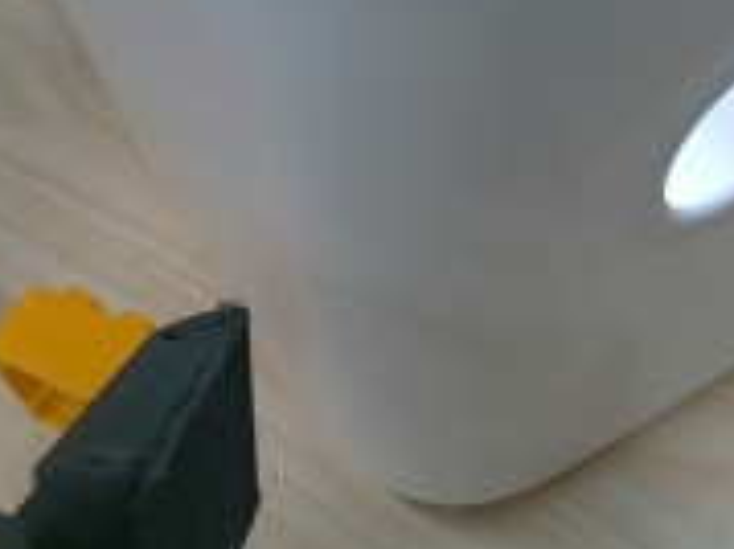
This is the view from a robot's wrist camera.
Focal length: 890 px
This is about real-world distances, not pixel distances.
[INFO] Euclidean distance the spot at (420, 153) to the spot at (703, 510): 0.133 meters
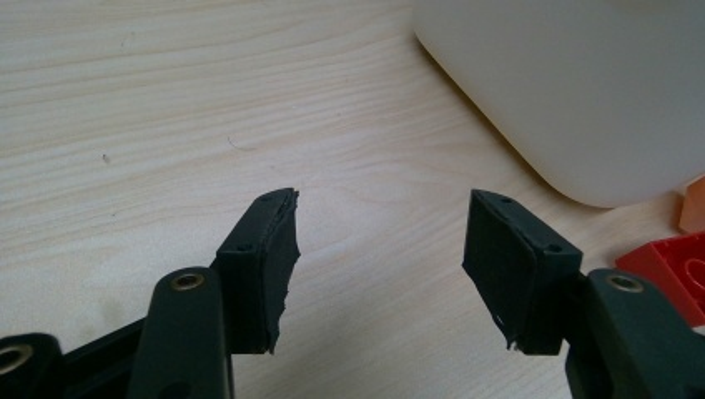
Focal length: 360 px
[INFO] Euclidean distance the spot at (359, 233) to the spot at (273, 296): 0.074 meters
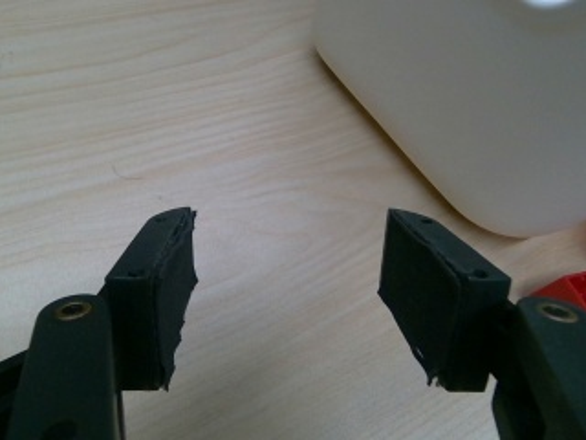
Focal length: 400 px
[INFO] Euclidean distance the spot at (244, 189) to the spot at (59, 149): 0.083 meters
